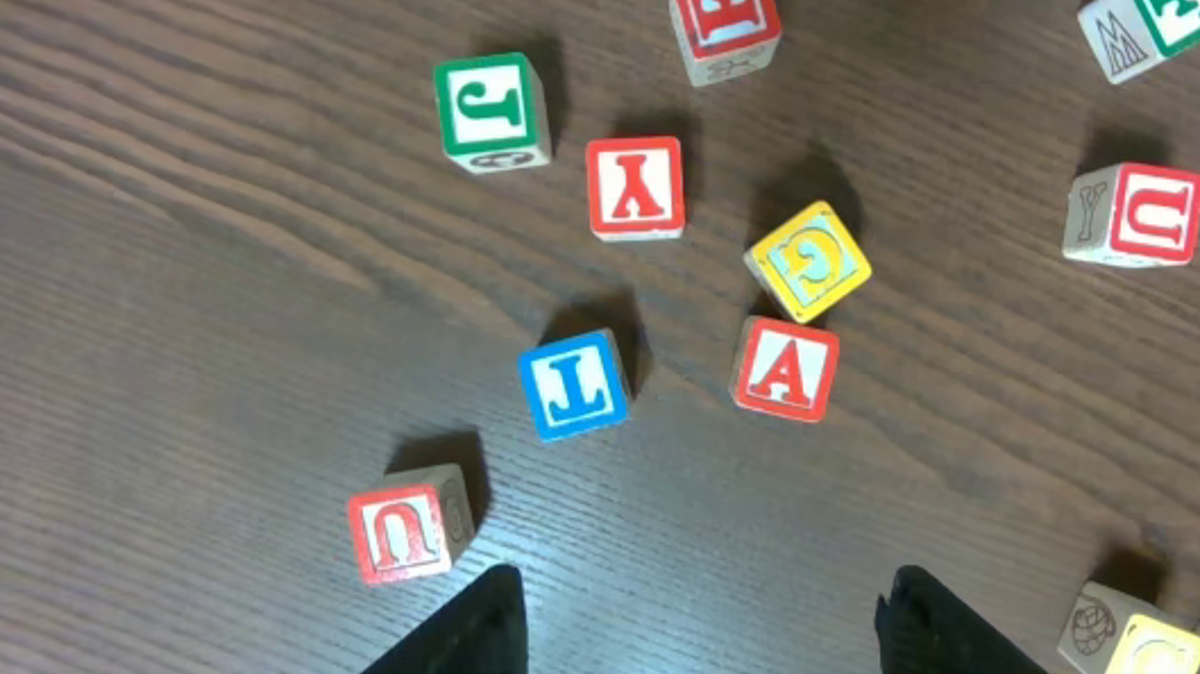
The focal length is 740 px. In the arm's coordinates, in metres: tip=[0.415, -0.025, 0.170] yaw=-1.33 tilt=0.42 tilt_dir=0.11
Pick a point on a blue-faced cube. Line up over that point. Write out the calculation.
Blue-faced cube: at (575, 384)
Going straight down, the gripper lands at: (668, 421)
Gap right in the image ≈ -0.030 m
Gap up in the image ≈ 0.016 m
Image right, in the arm's axes = (cos(yaw), sin(yaw)) = (cos(-1.33), sin(-1.33)) = (0.238, -0.971)
Image up, in the arm's axes = (-sin(yaw), cos(yaw)) = (0.971, 0.238)
Move = gap right × image right + gap up × image up = -0.030 × (0.238, -0.971) + 0.016 × (0.971, 0.238) = (0.008, 0.033) m
Goal = tip + move = (0.415, -0.025) + (0.008, 0.033) = (0.423, 0.008) m
Length of the move = √(0.008² + 0.033²) = 0.034 m
Lined up already (within 0.02 m)? 0.034 ≥ 0.02, so no
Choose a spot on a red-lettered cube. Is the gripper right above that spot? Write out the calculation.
Red-lettered cube: at (636, 169)
Going straight down, the gripper lands at: (668, 421)
Gap right in the image ≈ -0.011 m
Gap up in the image ≈ 0.085 m
Image right, in the arm's axes = (cos(yaw), sin(yaw)) = (cos(-1.33), sin(-1.33)) = (0.238, -0.971)
Image up, in the arm's axes = (-sin(yaw), cos(yaw)) = (0.971, 0.238)
Move = gap right × image right + gap up × image up = -0.011 × (0.238, -0.971) + 0.085 × (0.971, 0.238) = (0.080, 0.031) m
Goal = tip + move = (0.415, -0.025) + (0.080, 0.031) = (0.495, 0.006) m
Length of the move = √(0.080² + 0.031²) = 0.086 m
Lined up (within 0.02 m)? 0.086 ≥ 0.02, so no
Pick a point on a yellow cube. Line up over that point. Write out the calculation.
Yellow cube: at (808, 264)
Going straight down, the gripper lands at: (668, 421)
Gap right in the image ≈ 0.046 m
Gap up in the image ≈ 0.056 m
Image right, in the arm's axes = (cos(yaw), sin(yaw)) = (cos(-1.33), sin(-1.33)) = (0.238, -0.971)
Image up, in the arm's axes = (-sin(yaw), cos(yaw)) = (0.971, 0.238)
Move = gap right × image right + gap up × image up = 0.046 × (0.238, -0.971) + 0.056 × (0.971, 0.238) = (0.065, -0.031) m
Goal = tip + move = (0.415, -0.025) + (0.065, -0.031) = (0.480, -0.056) m
Length of the move = √(0.065² + (-0.031)²) = 0.072 m
Lined up already (within 0.02 m)? 0.072 ≥ 0.02, so no
